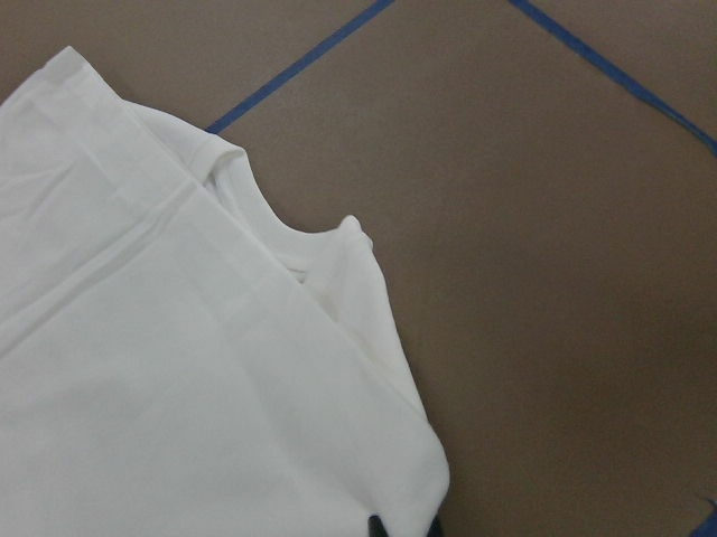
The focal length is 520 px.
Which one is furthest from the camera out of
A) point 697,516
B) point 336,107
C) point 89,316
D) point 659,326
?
point 336,107

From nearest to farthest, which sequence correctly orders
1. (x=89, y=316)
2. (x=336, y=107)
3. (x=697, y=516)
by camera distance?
(x=697, y=516) → (x=89, y=316) → (x=336, y=107)

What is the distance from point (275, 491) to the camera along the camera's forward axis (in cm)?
29.4

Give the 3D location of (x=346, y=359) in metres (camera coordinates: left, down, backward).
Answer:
(0.008, 0.055, -0.304)

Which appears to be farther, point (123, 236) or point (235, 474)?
point (123, 236)

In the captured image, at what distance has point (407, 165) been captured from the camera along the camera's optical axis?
14.08 inches

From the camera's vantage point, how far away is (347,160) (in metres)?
0.36

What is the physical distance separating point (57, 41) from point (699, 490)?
0.56 meters

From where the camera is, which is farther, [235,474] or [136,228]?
[136,228]

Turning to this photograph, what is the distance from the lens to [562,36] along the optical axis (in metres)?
0.38

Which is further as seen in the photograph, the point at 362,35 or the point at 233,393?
the point at 362,35

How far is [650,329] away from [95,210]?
0.38m

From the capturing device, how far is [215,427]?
312mm

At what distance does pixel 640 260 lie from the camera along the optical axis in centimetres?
31.2

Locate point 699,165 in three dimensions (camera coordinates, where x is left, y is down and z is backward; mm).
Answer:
(-216, -65, -328)

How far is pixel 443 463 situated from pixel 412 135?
0.712ft

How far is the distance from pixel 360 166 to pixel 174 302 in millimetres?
156

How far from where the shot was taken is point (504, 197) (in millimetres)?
339

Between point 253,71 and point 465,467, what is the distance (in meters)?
0.32

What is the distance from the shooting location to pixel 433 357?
31.1 cm

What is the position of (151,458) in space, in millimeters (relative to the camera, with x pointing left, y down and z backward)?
(125, 115, -312)

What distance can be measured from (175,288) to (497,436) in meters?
0.22

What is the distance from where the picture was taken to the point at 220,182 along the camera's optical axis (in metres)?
0.37
